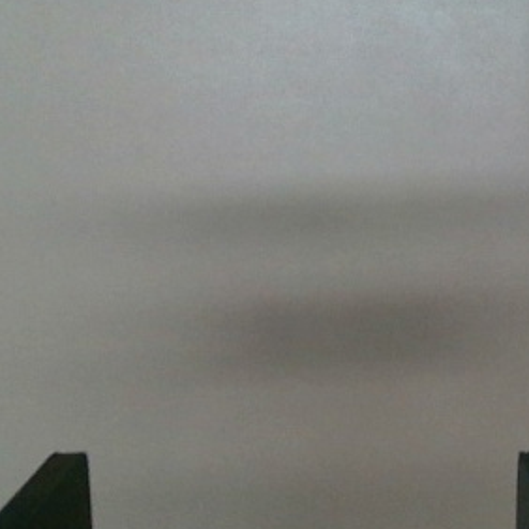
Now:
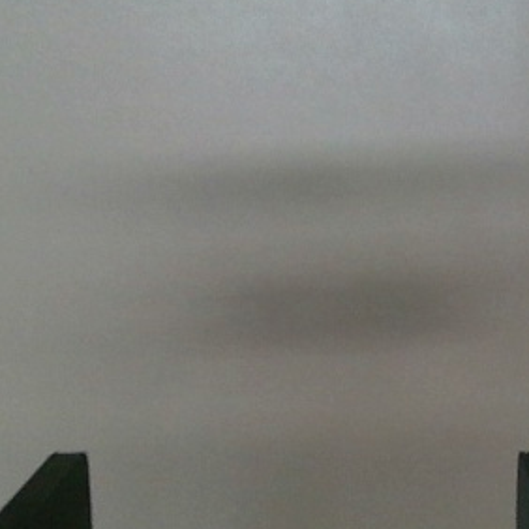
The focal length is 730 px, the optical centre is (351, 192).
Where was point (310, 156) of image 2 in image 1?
[324, 191]
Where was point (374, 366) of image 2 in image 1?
[384, 397]
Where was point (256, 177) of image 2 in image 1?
[271, 211]
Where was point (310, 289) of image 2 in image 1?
[322, 321]
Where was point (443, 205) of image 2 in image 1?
[452, 239]
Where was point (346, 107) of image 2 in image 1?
[358, 144]
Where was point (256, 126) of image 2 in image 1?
[271, 162]
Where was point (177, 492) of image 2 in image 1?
[188, 521]
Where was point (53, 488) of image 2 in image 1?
on the gripper
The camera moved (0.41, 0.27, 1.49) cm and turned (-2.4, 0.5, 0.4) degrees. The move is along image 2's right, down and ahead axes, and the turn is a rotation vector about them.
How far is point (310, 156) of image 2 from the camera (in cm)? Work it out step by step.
In image 1: (324, 191)
Lens distortion: small
Corrected for the turn = (324, 191) rotated by (2.4, -0.5, -0.4) degrees = (317, 161)
Shift in x = 317 - 310 = 7 px, too small to triangulate
Estimated depth ~ 47.3 cm
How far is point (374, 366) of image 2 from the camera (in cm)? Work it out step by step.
In image 1: (384, 397)
Lens distortion: small
Corrected for the turn = (384, 397) rotated by (2.4, -0.5, -0.4) degrees = (379, 364)
Shift in x = 379 - 374 = 5 px, too small to triangulate
Estimated depth ~ 49.7 cm
